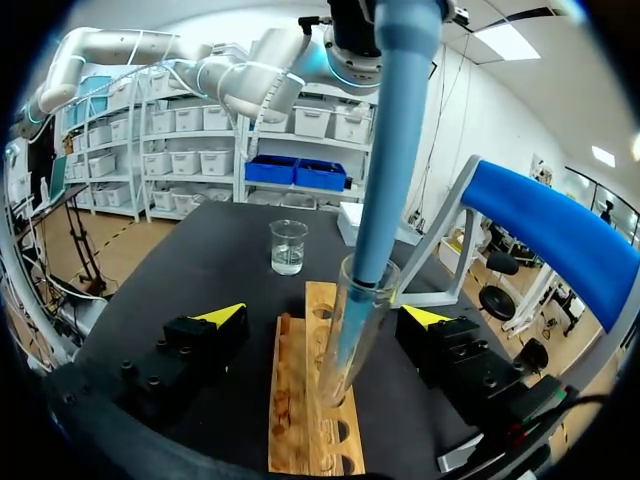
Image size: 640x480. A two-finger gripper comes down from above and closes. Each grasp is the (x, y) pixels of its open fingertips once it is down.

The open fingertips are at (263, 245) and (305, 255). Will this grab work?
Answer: Yes

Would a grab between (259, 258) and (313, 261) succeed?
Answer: No

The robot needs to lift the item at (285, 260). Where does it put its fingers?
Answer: [[263, 241], [311, 244]]

